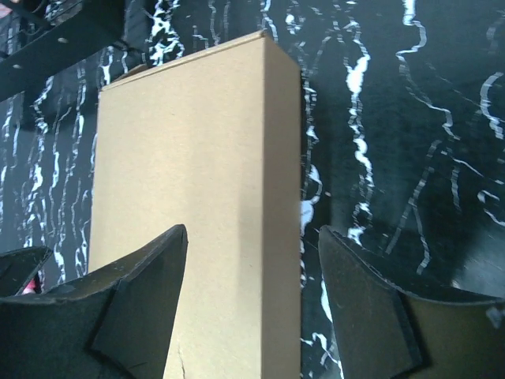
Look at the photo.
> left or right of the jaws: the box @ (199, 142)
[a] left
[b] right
[a]
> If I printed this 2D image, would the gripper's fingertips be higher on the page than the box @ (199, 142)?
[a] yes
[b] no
[b]
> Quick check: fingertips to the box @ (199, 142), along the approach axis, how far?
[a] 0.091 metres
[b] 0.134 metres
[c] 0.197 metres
[a]
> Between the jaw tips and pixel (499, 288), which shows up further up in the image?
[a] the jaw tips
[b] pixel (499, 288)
[a]
